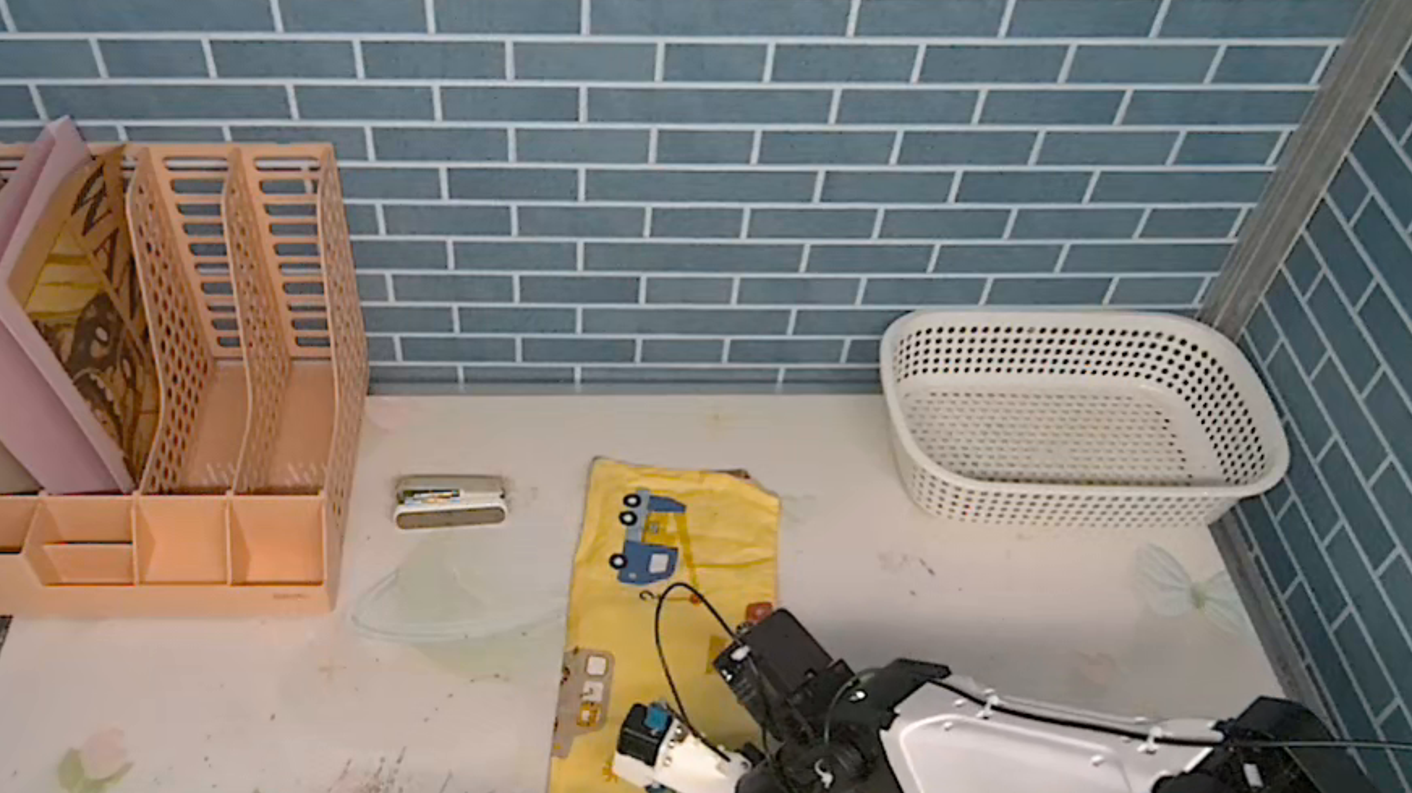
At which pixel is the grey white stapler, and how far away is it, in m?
(416, 502), 1.112 m
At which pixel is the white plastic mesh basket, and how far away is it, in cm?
(998, 415), 121.2 cm
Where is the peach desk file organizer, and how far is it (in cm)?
(242, 500), 102.9 cm
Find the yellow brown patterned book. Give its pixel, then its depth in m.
(89, 284), 1.020 m
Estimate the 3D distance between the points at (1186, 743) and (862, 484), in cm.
63.9
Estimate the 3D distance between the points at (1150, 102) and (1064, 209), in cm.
11.5
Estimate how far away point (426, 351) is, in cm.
124.1
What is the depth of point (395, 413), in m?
1.21
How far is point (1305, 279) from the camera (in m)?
1.08
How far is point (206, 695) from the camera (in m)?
1.02
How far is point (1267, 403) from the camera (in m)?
1.12
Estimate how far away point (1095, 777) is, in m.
0.54
